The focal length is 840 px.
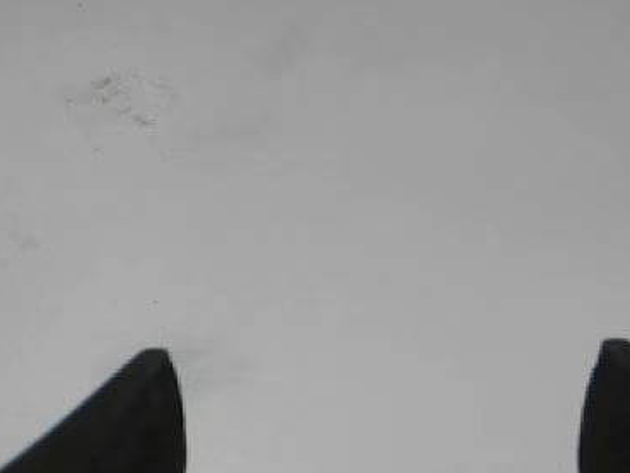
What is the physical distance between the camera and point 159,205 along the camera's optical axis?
43.6 centimetres

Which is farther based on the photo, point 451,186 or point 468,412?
point 451,186

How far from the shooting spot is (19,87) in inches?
19.61

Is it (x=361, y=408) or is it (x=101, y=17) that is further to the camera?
(x=101, y=17)

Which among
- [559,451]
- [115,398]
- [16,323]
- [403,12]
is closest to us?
[115,398]

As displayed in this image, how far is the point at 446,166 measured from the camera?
437 mm

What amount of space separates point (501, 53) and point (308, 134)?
5.01 inches

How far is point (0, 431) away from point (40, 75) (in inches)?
8.81

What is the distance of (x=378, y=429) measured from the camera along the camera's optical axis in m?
0.35

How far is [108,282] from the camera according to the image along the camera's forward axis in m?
0.41

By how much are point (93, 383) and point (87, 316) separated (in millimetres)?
35

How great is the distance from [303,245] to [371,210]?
0.130 ft

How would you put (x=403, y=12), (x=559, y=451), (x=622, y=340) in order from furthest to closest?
1. (x=403, y=12)
2. (x=622, y=340)
3. (x=559, y=451)

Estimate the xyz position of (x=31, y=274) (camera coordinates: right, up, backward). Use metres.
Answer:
(-0.134, -0.018, -0.415)

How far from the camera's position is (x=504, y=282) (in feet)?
1.28

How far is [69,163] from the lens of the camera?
0.46 meters

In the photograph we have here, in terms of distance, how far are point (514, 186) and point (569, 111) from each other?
0.07m

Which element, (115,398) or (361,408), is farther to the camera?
(361,408)

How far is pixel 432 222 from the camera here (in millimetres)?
415

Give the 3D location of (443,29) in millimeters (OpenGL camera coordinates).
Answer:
(78, 125, -504)

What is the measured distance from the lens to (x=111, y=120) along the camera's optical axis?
47.7cm

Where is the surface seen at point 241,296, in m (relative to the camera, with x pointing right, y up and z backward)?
(-0.034, -0.028, -0.398)
